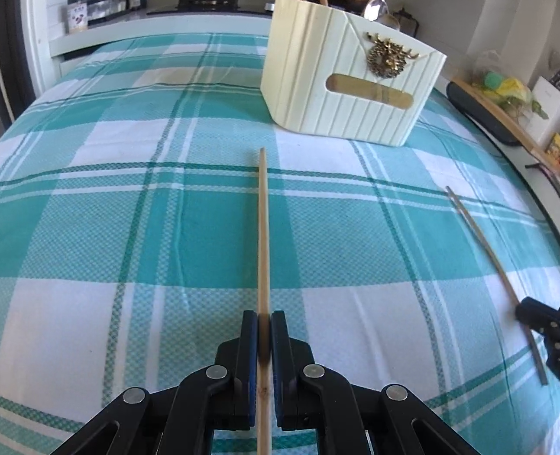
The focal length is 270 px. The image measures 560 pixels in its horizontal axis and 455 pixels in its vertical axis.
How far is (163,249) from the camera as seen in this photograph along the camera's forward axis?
0.14m

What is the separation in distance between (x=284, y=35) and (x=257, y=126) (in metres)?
0.09

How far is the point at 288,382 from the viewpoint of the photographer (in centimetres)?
6.9

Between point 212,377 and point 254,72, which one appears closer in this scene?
point 212,377

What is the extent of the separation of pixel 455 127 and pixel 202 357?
0.56 meters

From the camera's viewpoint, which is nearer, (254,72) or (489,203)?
(489,203)

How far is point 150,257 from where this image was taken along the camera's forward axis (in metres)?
0.13

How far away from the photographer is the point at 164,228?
148 mm

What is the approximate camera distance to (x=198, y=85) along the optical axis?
28.4cm

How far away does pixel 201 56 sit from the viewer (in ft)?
1.22

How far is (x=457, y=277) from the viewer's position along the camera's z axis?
0.564ft

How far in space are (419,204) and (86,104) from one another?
37.4 centimetres

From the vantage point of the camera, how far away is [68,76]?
302 millimetres

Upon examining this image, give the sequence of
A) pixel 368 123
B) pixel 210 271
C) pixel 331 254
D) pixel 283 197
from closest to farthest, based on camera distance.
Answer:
pixel 210 271
pixel 331 254
pixel 283 197
pixel 368 123

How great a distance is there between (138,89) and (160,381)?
1.046 ft

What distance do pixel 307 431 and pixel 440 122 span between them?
1.671 feet

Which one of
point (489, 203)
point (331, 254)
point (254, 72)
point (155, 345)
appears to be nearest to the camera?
point (155, 345)

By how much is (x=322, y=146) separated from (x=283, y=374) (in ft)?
0.68

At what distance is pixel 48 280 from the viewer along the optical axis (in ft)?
0.36

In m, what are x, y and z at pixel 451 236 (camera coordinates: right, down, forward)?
(0.151, 0.004, 0.201)

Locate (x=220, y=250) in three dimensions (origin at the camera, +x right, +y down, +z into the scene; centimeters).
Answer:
(-3.3, 1.3, 14.7)

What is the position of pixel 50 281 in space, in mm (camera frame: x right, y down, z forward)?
(-130, 28, 109)

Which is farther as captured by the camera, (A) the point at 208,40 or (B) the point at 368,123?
(A) the point at 208,40
